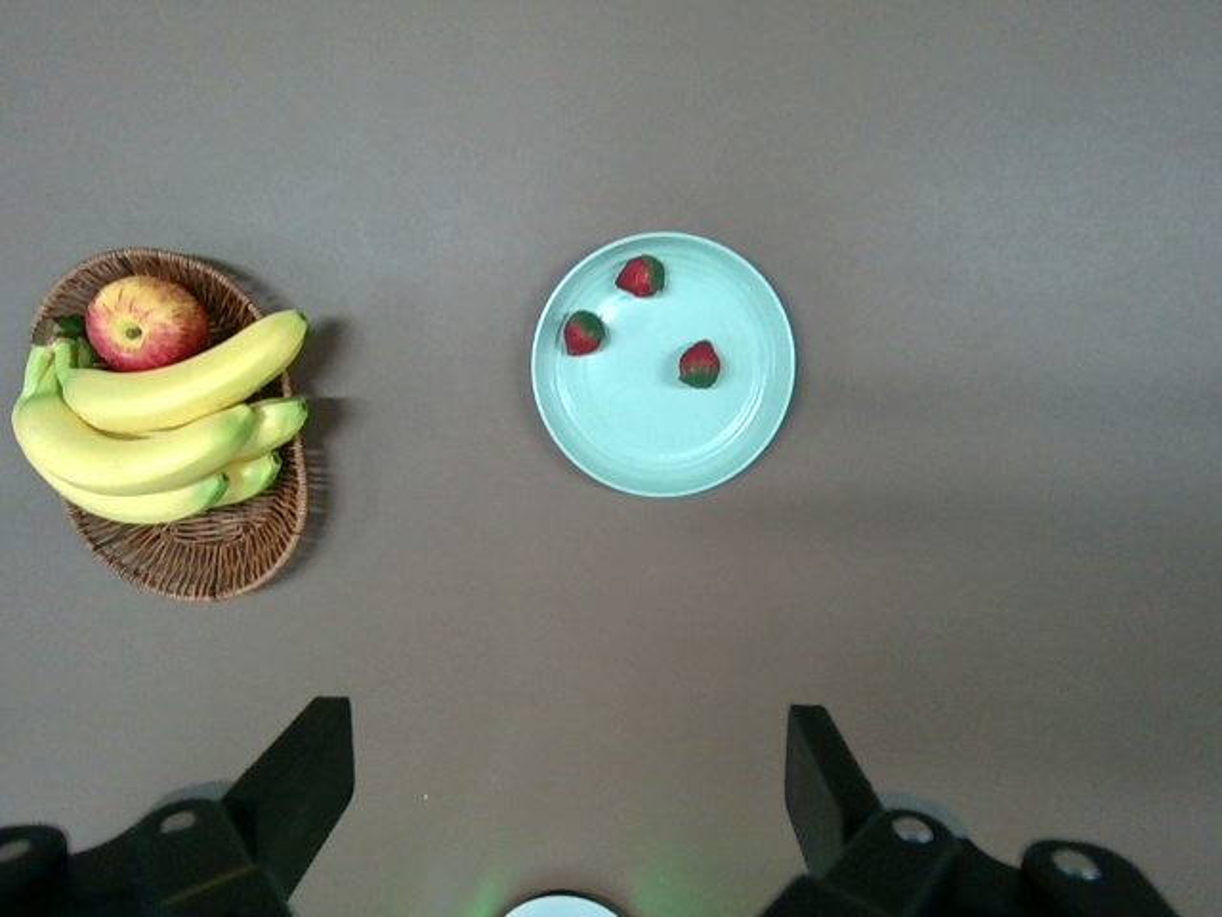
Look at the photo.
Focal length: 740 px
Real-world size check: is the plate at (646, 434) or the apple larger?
plate

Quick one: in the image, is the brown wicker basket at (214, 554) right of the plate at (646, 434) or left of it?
left

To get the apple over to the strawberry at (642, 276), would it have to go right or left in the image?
right

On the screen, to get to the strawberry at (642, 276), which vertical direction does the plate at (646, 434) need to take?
up

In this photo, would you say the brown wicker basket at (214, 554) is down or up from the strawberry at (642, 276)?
down

